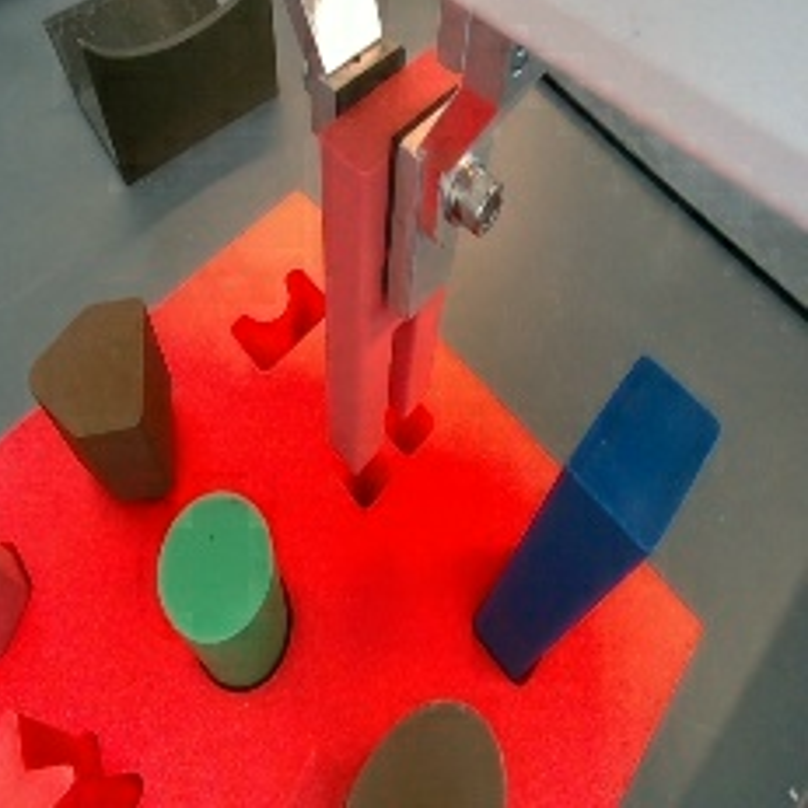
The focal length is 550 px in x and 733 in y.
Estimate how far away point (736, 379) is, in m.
0.303
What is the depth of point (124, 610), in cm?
19.8
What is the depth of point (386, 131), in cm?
12.1
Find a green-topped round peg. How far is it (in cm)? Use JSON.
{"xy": [218, 575], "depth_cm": 15.4}
